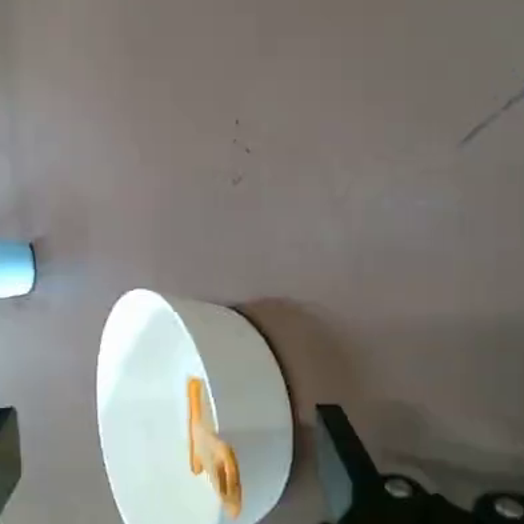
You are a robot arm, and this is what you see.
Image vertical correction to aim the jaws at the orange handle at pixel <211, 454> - down
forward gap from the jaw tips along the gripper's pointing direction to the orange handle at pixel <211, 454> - 3 centimeters
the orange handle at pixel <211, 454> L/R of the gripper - right
